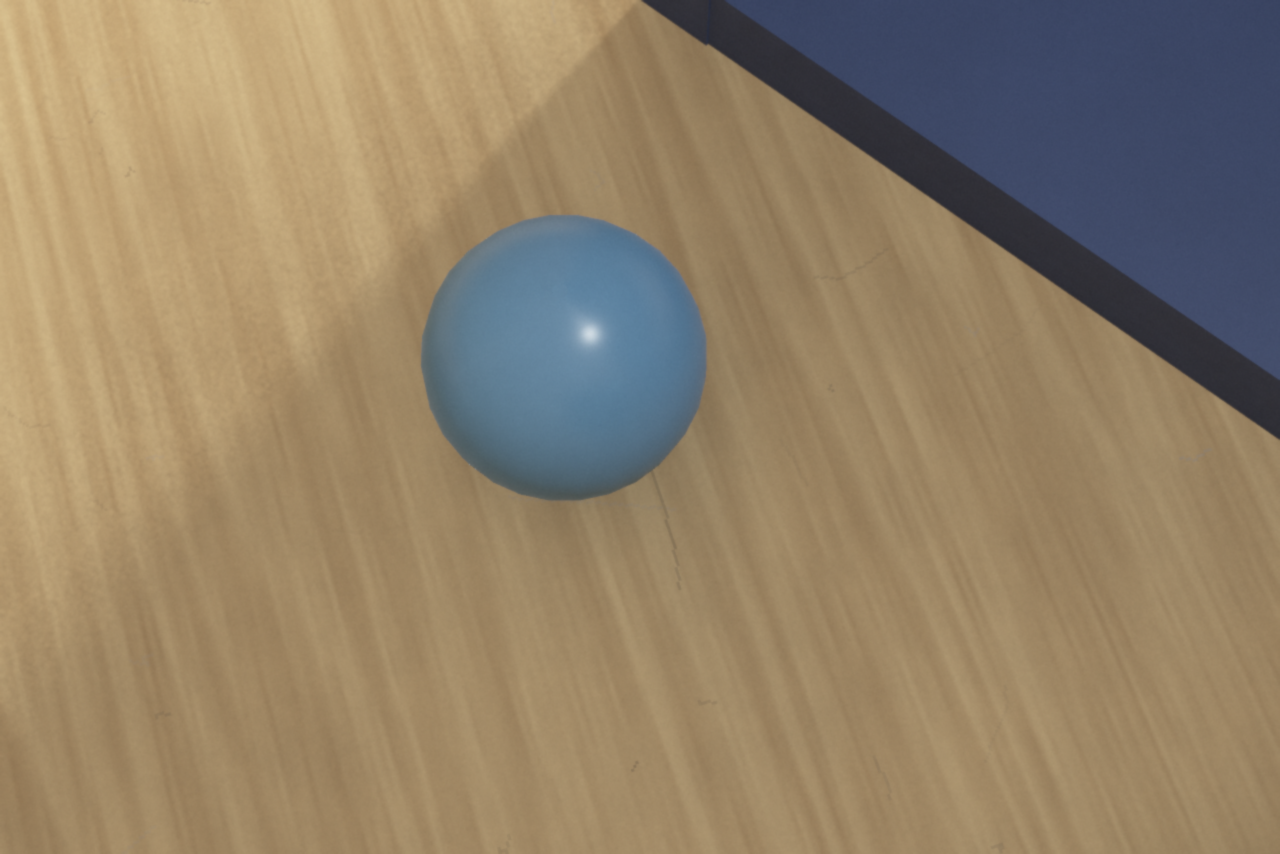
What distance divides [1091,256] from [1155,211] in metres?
0.013

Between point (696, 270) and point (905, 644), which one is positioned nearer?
point (905, 644)

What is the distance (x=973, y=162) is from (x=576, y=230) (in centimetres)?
7.2

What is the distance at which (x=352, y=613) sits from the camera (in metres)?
0.312

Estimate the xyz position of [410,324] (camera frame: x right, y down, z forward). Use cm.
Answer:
(-3.7, -1.7, 33.3)

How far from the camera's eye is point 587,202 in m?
0.342

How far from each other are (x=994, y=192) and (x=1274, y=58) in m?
0.053

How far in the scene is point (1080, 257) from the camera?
32.5 cm

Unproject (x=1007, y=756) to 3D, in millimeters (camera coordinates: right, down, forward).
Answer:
(55, 49, 304)

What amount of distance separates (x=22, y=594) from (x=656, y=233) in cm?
11.6

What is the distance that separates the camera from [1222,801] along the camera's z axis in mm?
301

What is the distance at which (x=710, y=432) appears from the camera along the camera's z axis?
325mm

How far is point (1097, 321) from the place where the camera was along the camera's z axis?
33.3cm

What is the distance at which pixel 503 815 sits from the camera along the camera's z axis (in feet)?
0.984

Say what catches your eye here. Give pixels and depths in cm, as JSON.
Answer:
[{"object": "ball", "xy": [564, 357], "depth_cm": 28.5}]

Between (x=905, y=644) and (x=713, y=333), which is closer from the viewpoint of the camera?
(x=905, y=644)

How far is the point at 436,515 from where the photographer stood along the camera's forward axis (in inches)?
12.56
